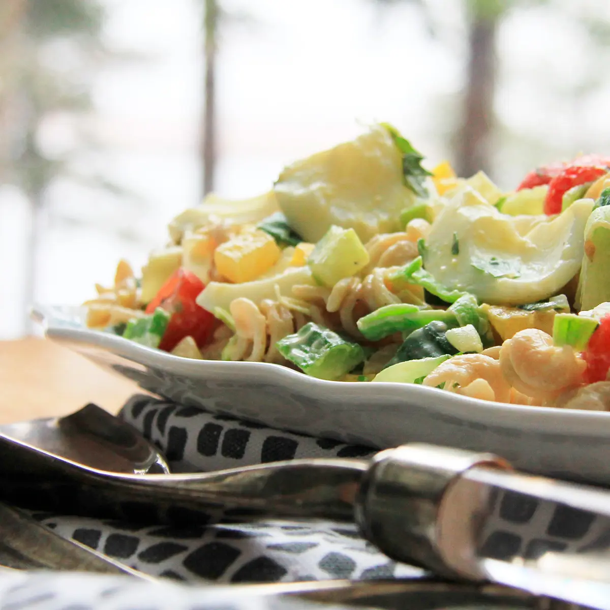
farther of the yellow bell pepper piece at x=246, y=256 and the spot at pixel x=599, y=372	The yellow bell pepper piece at x=246, y=256
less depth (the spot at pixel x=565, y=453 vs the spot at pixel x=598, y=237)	The spot at pixel x=565, y=453
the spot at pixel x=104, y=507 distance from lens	24.1 cm
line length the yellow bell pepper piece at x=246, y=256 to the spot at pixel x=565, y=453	12.5 cm
